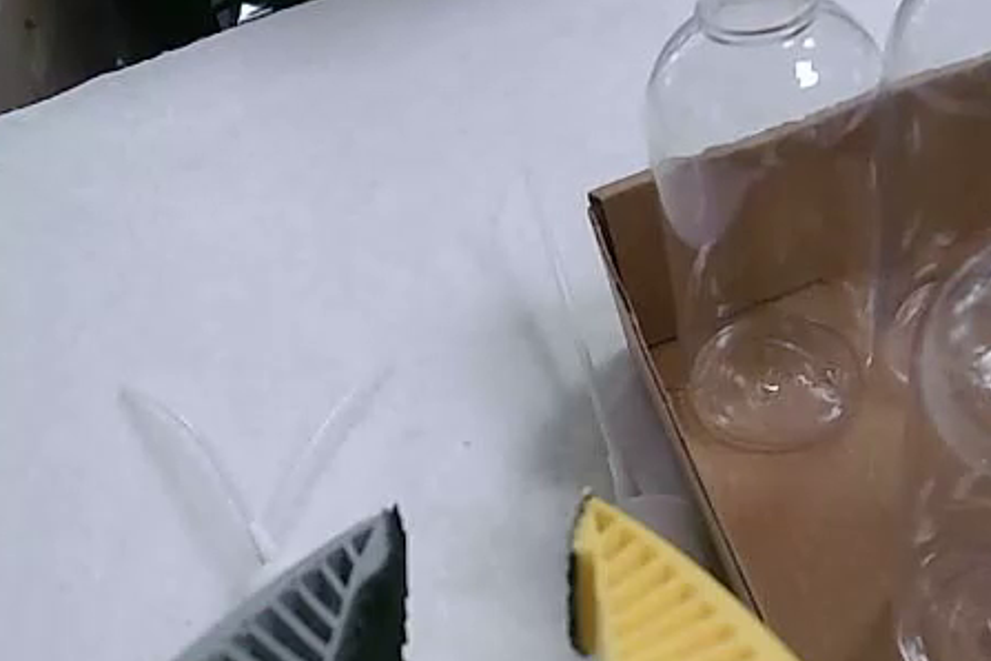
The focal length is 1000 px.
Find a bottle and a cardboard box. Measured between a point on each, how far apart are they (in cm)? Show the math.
Bottle: pixel (765, 209), depth ≈ 18.7 cm
Cardboard box: pixel (805, 540), depth ≈ 21.2 cm
Gap in the image plane ≈ 6.8 cm
Depth gap = 21.2 − 18.7 = 2.5 cm
Straight-line distance = √(gap in the image plane² + depth gap²) = √(6.8² + 2.5²) = 7.2 cm
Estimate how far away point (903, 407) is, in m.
0.23
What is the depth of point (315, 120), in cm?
36.7
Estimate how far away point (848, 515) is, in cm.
21.3
